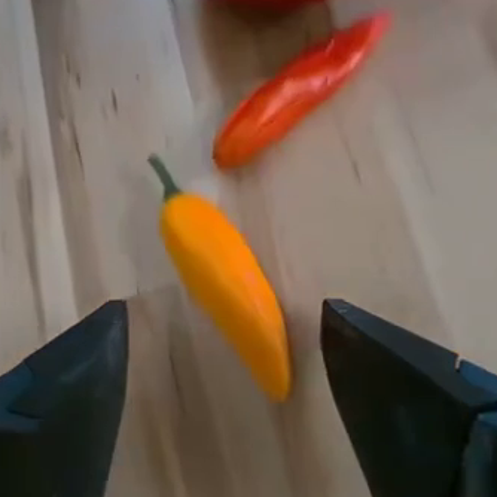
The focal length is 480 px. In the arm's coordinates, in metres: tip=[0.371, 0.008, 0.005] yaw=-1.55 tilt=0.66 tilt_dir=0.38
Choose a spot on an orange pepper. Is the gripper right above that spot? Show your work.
Orange pepper: pixel (223, 284)
Where the gripper would land: (235, 320)
Error right in the picture ≈ -0.002 m
Error up in the picture ≈ 0.008 m
Picture right, in the arm's axes = (cos(yaw), sin(yaw)) = (cos(-1.55), sin(-1.55)) = (0.021, -1.000)
Picture up, in the arm's axes = (-sin(yaw), cos(yaw)) = (1.000, 0.021)
Move = error right × picture right + error up × picture up = -0.002 × (0.021, -1.000) + 0.008 × (1.000, 0.021) = (0.008, 0.002) m
Goal = tip + move = (0.371, 0.008) + (0.008, 0.002) = (0.379, 0.010) m
Length of the move = √(0.008² + 0.002²) = 0.008 m
Lined up (within 0.02 m)? 0.008 < 0.02, so yes
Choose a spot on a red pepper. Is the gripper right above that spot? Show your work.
Red pepper: pixel (299, 88)
Where the gripper would land: (235, 320)
Error right in the picture ≈ 0.017 m
Error up in the picture ≈ 0.057 m
Picture right, in the arm's axes = (cos(yaw), sin(yaw)) = (cos(-1.55), sin(-1.55)) = (0.021, -1.000)
Picture up, in the arm's axes = (-sin(yaw), cos(yaw)) = (1.000, 0.021)
Move = error right × picture right + error up × picture up = 0.017 × (0.021, -1.000) + 0.057 × (1.000, 0.021) = (0.057, -0.016) m
Goal = tip + move = (0.371, 0.008) + (0.057, -0.016) = (0.428, -0.008) m
Length of the move = √(0.057² + (-0.016)²) = 0.059 m
Lined up (within 0.02 m)? 0.059 ≥ 0.02, so no
